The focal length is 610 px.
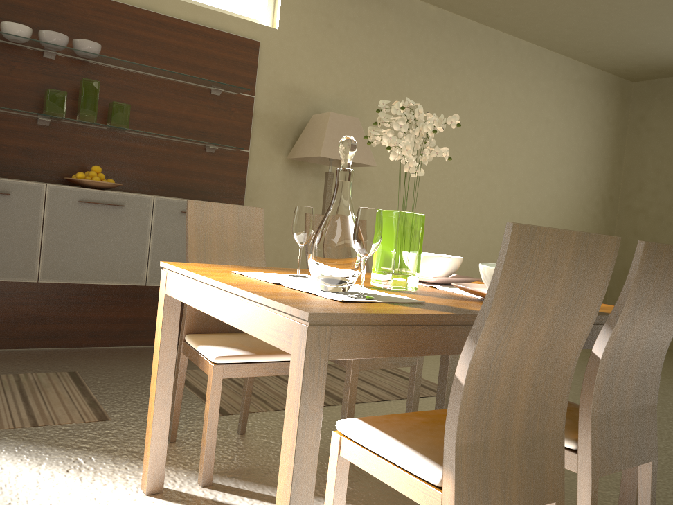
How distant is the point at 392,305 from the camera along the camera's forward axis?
1.55 metres

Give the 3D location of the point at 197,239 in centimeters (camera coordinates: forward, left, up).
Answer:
(257, 58, 5)

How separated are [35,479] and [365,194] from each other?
3.57 metres

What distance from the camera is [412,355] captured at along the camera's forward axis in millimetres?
1444

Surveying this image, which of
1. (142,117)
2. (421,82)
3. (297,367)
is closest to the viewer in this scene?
(297,367)

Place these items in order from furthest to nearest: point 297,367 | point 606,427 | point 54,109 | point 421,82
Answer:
point 421,82, point 54,109, point 606,427, point 297,367

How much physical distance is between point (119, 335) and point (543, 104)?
15.4 ft

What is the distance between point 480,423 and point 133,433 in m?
1.83

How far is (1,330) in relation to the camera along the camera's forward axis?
148 inches

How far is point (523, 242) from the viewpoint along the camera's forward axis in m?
1.20

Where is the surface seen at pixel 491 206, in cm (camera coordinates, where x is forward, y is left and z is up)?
(605, -154, 45)

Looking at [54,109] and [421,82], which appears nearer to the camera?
[54,109]

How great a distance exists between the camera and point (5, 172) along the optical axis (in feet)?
12.1

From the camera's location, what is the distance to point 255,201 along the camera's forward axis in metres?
4.65

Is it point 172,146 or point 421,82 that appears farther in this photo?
point 421,82

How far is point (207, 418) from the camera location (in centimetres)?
219

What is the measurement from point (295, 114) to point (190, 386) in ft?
7.59

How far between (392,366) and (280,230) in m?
2.36

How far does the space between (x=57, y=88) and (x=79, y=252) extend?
41.3 inches

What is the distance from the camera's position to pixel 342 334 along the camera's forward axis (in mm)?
1328

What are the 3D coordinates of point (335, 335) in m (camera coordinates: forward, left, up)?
(1.32, 0.00, -0.18)

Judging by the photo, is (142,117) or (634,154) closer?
(142,117)

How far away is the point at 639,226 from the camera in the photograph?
6.98m
